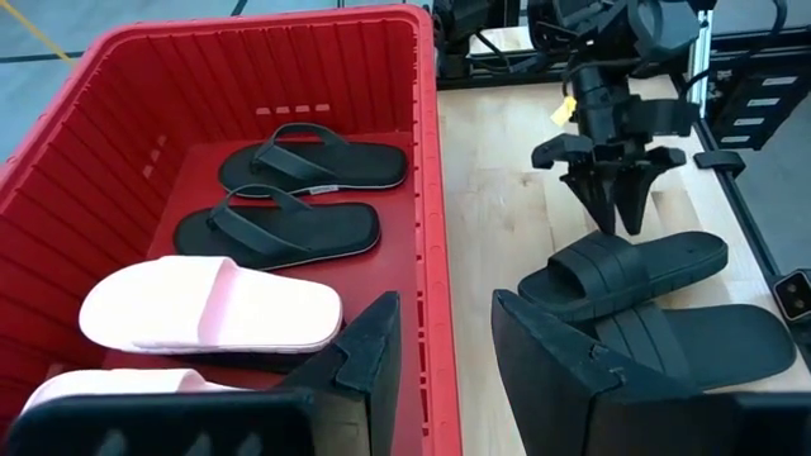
Prompt: Does the pink slide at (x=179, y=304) fail to be nearer the lens than the black flip-flop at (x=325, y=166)?
Response: no

Prompt: If this photo were printed on thin paper and held up to a light, would the black flip-flop look to the left or right of the pink slide when seen from the front?
Response: right

Prompt: Reading the image from left to right, which do you come to first, the black flip-flop or the pink slide?
Response: the pink slide

Prompt: When painting this scene from back to front, would the pink slide be painted after the black flip-flop?
Response: yes

Prompt: If you crop this photo a little at a time from the top edge, which of the pink slide or the black flip-flop gets cut off first?
Response: the black flip-flop

